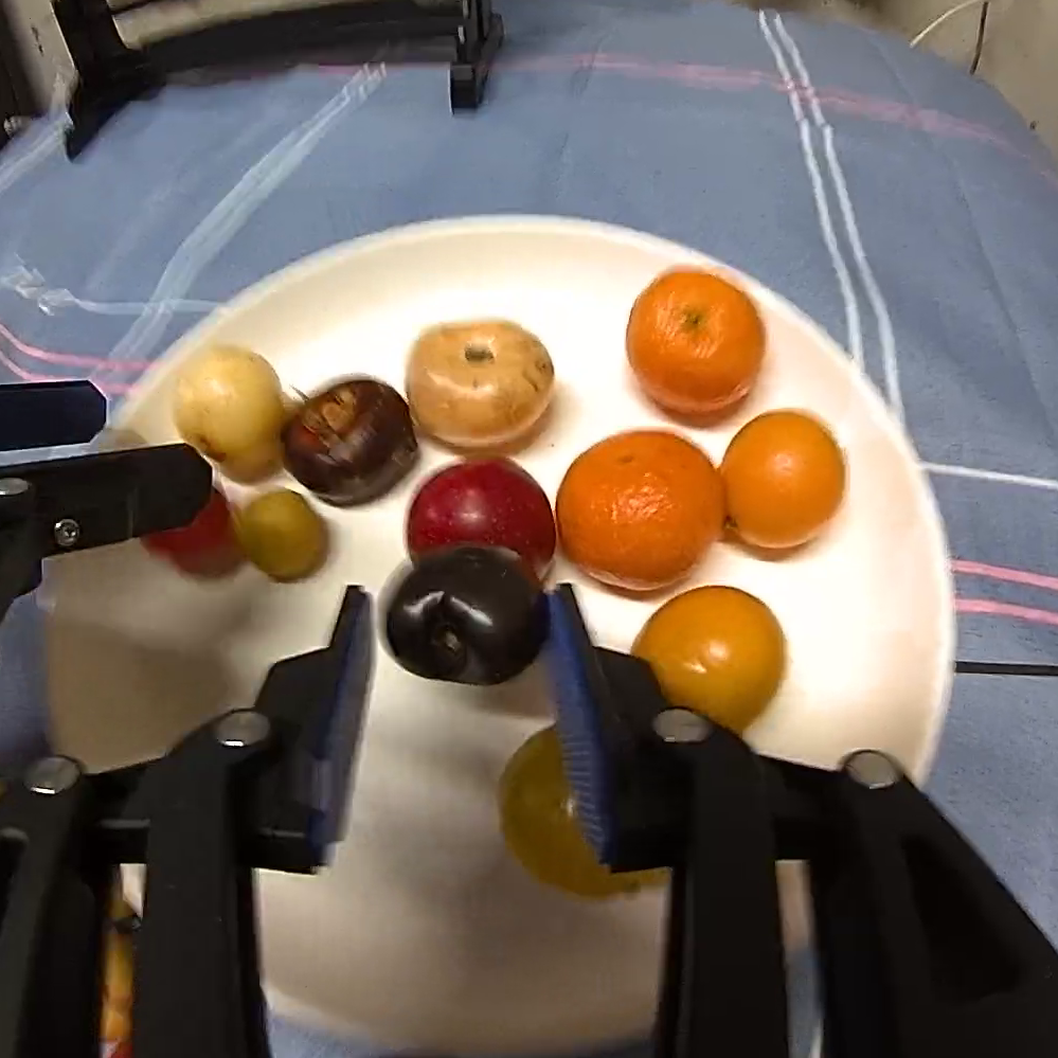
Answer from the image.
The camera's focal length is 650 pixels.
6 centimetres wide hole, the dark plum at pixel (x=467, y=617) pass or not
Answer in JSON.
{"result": true}
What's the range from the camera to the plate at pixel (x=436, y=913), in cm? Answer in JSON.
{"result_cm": 12.6}
